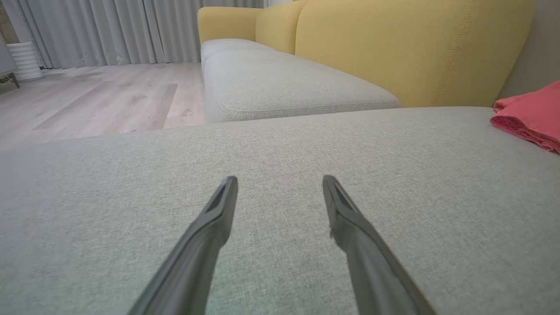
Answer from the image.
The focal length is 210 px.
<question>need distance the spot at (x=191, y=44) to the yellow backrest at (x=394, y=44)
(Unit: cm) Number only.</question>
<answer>314.1</answer>
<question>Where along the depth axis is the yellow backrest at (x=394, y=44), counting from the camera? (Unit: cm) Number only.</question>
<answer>67.5</answer>
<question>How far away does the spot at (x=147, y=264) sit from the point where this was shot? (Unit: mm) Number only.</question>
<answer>124</answer>
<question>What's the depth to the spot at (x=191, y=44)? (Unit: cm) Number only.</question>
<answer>299.8</answer>
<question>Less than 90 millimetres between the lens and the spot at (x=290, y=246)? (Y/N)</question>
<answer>N.</answer>
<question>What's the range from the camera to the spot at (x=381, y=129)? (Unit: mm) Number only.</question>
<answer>293</answer>
